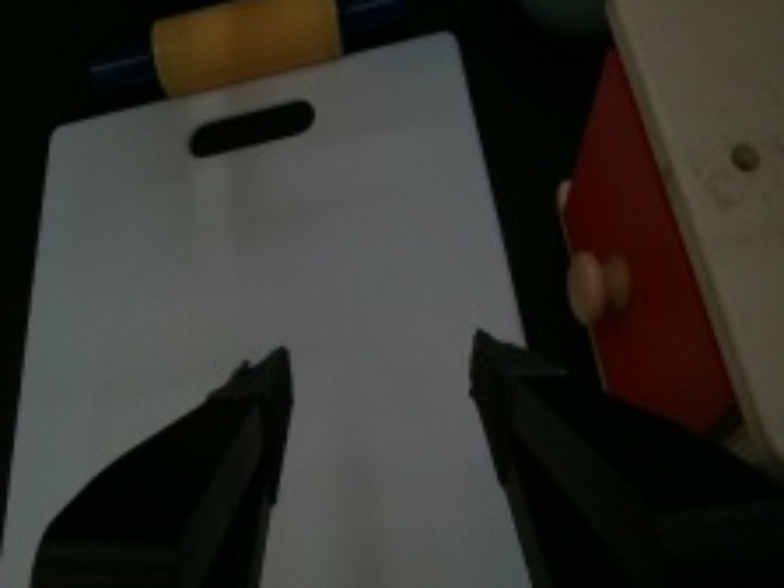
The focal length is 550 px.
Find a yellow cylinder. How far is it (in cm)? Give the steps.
Position in the image: (295, 26)
Opposite edges: (155, 61), (338, 16)
Span in the image = sqrt((338 - 155)^2 + (61 - 16)^2) = 188 px
Physical span: about 11.1 cm
Distance = focal length * physical span / span in the image = 550 * 11.1 / 188 = 32.5 cm
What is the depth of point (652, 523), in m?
0.072
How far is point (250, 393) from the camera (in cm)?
11.4
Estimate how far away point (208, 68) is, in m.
0.328
